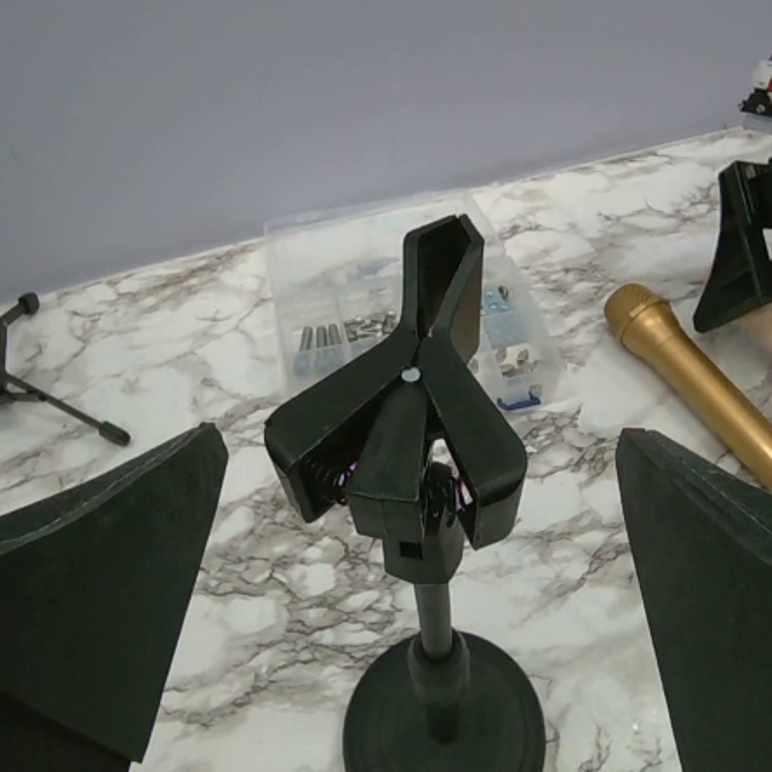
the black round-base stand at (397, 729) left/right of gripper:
left
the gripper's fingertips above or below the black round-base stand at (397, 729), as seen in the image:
above
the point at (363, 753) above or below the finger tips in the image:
below
